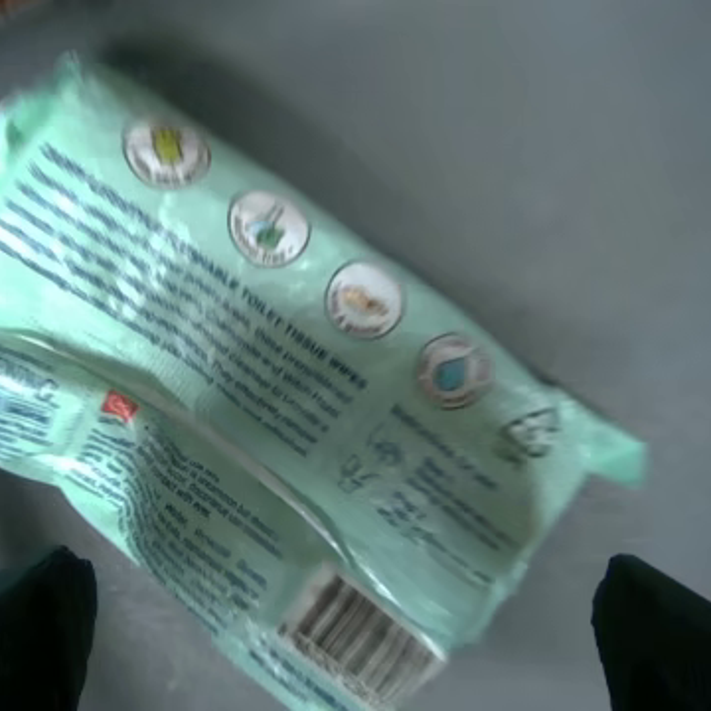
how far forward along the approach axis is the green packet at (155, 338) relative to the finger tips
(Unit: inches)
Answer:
0.9
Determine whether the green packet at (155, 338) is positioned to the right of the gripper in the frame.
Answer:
no
